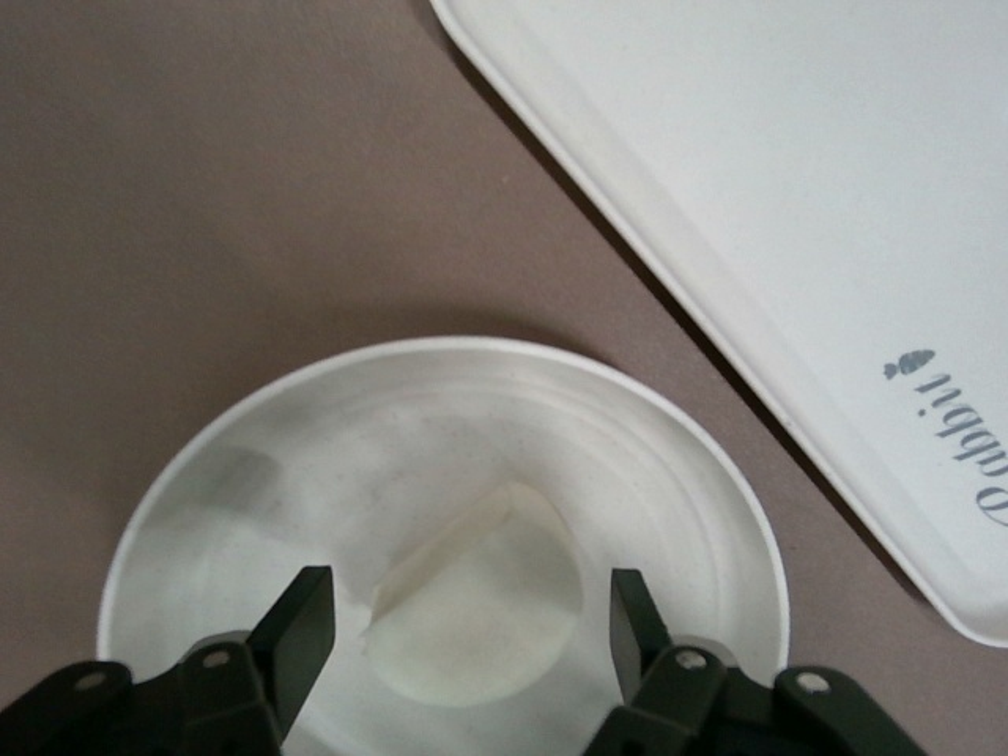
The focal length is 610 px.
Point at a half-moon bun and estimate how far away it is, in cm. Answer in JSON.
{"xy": [473, 618], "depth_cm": 19.5}
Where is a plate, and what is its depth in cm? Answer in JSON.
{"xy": [203, 455], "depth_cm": 15.6}
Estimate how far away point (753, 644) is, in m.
0.190
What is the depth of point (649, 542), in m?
0.192
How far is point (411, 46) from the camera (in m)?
0.160
